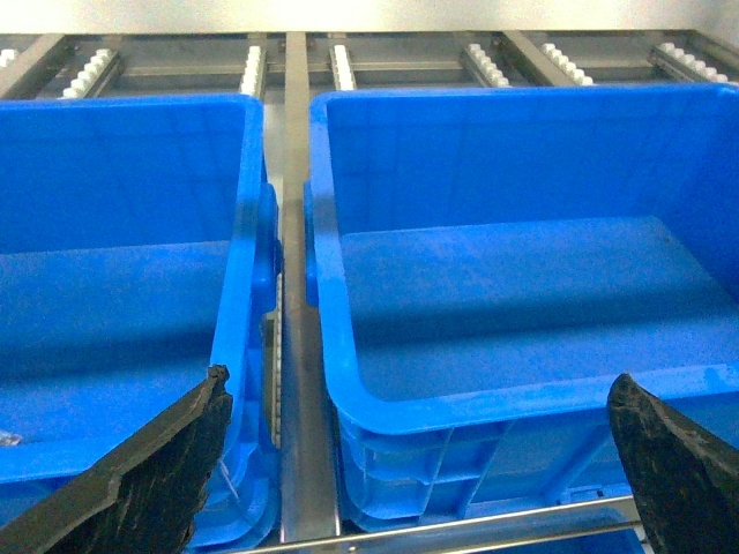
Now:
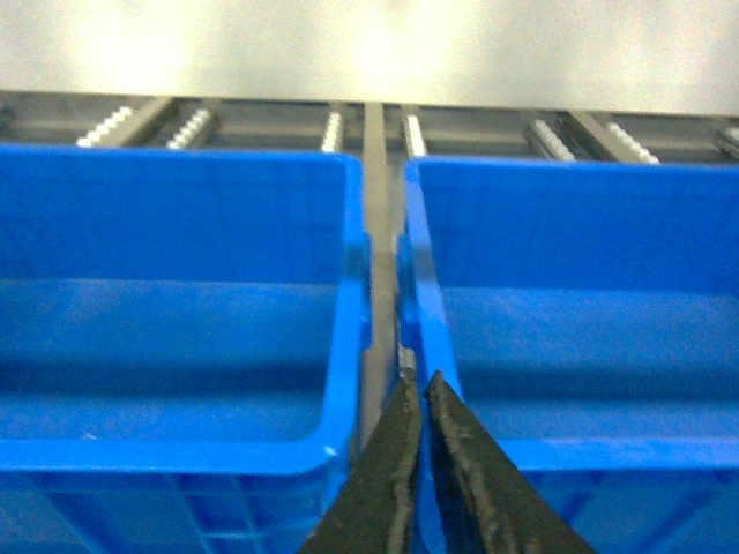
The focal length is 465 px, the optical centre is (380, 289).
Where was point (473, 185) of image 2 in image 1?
[389, 120]
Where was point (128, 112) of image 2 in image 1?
[12, 56]
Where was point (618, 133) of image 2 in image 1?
[553, 53]
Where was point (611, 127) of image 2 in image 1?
[547, 47]
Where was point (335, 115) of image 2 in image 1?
[255, 49]
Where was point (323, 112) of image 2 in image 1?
[242, 45]
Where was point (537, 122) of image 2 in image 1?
[472, 46]
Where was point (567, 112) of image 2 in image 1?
[502, 33]
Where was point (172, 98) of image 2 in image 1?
[64, 37]
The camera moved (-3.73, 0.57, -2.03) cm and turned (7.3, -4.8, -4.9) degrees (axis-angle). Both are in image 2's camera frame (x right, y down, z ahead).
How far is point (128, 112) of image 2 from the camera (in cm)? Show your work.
In image 1: (12, 56)
Lens distortion: small
Without the rotation = (12, 56) rotated by (-7.3, 4.8, 4.9) degrees = (105, 111)
Disparity in x = 105 - 128 = -23 px
Pixels from centre = 105 - 380 = -275 px
Depth = (focal length · move right - pixels from centre · move ahead) / disparity = (465 · (-3.73) - (-275) · (-2.03)) / (-23) = (-1734.45 - 558.25) / (-23) = -2292.7 / (-23) = 99.7 cm
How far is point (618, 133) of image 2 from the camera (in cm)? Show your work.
In image 1: (553, 53)
Lens distortion: small
Without the rotation = (553, 53) rotated by (-7.3, 4.8, 4.9) degrees = (605, 133)
Disparity in x = 605 - 618 = -13 px
Pixels from centre = 605 - 380 = 225 px
Depth = (focal length · move right - pixels from centre · move ahead) / disparity = (465 · (-3.73) - 225 · (-2.03)) / (-13) = (-1734.45 - (-456.75)) / (-13) = -1277.7 / (-13) = 98.3 cm
